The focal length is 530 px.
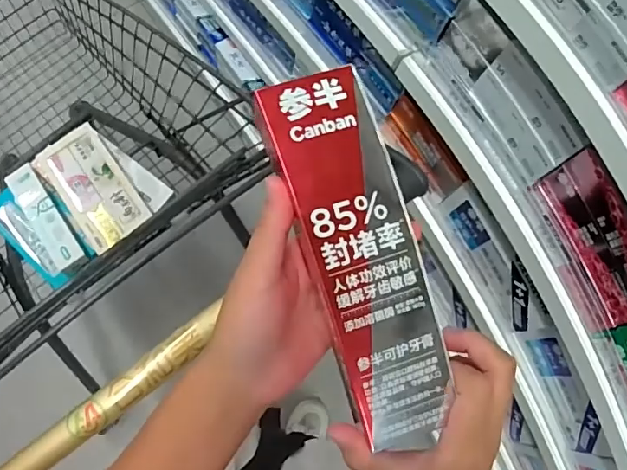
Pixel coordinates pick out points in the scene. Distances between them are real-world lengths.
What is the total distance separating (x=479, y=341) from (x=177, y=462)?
0.618 feet

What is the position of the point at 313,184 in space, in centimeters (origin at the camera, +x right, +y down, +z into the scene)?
(0.1, -2.6, 26.8)

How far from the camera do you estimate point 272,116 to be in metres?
0.27

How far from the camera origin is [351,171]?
10.65 inches

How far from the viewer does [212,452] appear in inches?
11.29

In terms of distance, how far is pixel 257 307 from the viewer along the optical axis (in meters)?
0.27

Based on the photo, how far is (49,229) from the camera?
0.84m

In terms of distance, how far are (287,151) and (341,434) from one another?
5.97 inches

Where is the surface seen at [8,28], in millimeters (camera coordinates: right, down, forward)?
(-581, -448, 886)

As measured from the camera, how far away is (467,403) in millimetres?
265

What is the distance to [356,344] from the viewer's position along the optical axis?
26.9 centimetres

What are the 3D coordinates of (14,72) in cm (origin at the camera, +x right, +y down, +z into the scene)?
(-60.4, -37.2, 96.1)

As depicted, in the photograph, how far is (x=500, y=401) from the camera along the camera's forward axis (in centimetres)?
27.2

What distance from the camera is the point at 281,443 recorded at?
0.47 m
